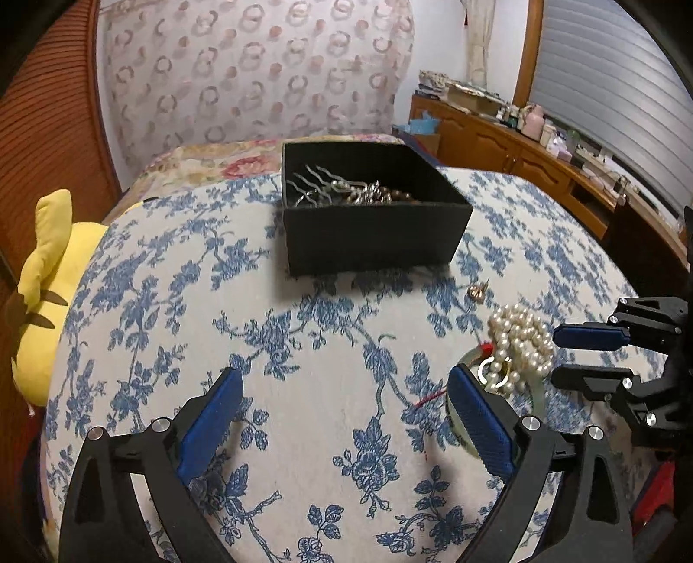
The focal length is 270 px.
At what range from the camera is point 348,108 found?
171.6 centimetres

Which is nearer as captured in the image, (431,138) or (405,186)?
(405,186)

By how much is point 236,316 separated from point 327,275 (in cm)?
6.9

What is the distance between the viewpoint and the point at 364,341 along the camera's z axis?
0.157 metres

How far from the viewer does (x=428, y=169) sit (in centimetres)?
21.2

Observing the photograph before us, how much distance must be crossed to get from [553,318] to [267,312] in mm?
230

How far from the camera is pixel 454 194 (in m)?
0.181

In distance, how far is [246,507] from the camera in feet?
0.294

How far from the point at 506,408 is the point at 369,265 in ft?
0.448

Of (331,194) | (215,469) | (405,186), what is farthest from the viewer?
(405,186)

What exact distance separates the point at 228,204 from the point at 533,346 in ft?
0.967

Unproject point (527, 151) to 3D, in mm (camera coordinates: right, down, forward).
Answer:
(982, -774, 1038)

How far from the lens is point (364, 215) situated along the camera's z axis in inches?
6.10

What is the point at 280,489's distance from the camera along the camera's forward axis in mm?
99

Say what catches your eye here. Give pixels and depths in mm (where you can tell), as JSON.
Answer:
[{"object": "white pearl necklace", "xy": [522, 346]}, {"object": "black box", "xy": [372, 234], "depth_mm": 167}, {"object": "pale green jade bangle", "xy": [539, 394]}, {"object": "floral bed cover", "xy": [208, 164], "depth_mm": 970}, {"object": "yellow plush toy", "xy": [47, 277]}, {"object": "wooden sideboard", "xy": [541, 164], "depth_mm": 989}]

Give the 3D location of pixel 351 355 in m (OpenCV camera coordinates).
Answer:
(0.003, 0.035, 0.150)

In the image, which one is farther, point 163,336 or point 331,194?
point 331,194

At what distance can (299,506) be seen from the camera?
3.71 inches
